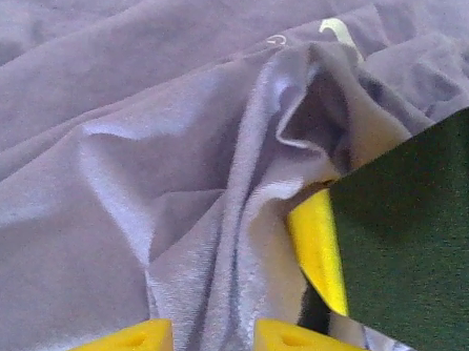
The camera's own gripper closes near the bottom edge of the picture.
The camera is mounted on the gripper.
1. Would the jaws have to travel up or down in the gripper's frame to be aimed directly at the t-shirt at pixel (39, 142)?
up
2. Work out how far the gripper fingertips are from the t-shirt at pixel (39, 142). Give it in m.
0.097 meters
